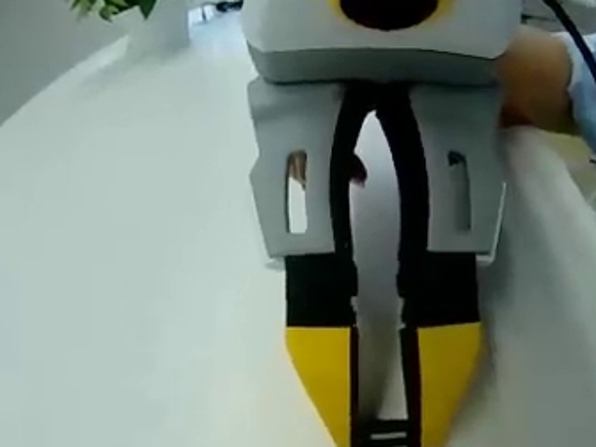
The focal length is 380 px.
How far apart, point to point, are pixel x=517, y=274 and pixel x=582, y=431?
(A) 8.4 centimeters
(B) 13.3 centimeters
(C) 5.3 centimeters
A

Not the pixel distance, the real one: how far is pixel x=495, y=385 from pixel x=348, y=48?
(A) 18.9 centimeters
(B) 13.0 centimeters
B

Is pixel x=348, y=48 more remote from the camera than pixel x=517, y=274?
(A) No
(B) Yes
A

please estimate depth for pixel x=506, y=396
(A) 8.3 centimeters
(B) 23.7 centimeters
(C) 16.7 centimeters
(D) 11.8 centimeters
D

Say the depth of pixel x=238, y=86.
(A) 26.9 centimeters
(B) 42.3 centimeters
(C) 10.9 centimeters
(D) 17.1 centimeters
B

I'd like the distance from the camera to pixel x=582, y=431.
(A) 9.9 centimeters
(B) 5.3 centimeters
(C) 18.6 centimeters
A

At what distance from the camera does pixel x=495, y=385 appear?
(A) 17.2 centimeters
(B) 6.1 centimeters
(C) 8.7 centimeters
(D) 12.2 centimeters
D

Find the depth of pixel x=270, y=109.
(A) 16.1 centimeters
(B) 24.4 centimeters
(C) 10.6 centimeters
C

